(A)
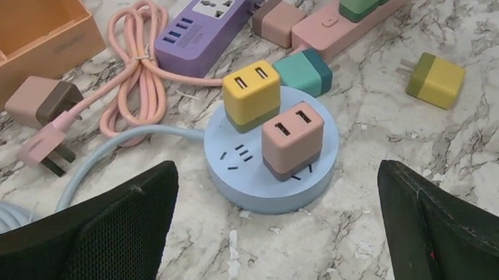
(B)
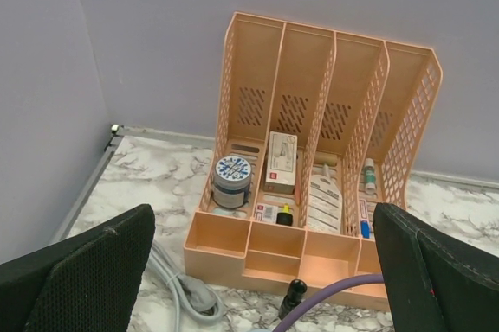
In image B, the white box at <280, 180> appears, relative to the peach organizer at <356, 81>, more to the left.
